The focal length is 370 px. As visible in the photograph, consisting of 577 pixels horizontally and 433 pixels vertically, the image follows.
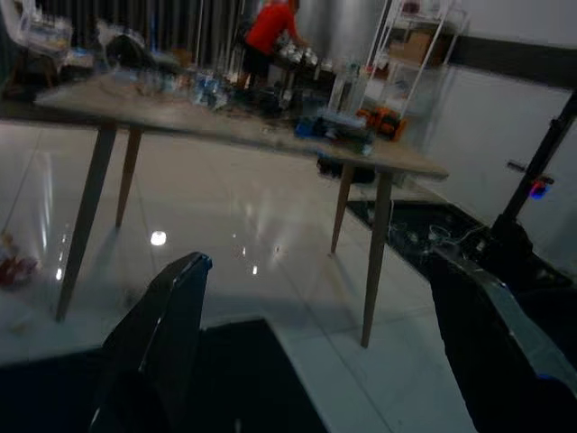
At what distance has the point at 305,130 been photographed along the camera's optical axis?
47.45 inches

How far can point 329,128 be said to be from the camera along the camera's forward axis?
1.231 meters

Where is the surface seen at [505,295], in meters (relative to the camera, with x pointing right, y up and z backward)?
(0.047, -0.018, -0.081)

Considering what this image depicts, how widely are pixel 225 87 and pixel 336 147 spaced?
52.5 centimetres

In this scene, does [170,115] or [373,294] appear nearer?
[170,115]

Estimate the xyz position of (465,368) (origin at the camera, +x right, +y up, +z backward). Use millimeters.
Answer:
(41, -37, -87)

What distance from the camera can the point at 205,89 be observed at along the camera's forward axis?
53.10 inches

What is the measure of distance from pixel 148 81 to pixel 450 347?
1.381 meters

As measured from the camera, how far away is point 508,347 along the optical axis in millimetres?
72

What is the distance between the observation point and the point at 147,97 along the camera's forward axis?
1.188 m

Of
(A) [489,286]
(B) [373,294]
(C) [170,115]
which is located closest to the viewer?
(A) [489,286]

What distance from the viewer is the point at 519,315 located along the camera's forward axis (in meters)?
0.076

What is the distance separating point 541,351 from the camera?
0.068m

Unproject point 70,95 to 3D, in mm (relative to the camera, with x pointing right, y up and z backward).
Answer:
(-629, 339, -1038)

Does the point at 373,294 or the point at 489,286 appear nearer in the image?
the point at 489,286

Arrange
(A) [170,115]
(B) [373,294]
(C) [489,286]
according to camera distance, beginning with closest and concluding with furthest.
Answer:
(C) [489,286] → (A) [170,115] → (B) [373,294]

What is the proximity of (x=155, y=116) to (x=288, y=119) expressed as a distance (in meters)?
0.475

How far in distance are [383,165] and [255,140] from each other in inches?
16.09

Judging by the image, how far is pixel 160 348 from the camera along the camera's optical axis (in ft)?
0.248

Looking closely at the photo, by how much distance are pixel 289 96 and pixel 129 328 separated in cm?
138.4

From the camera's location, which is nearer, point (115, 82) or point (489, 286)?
point (489, 286)

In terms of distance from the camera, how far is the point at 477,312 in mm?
83

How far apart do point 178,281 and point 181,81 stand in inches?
57.62
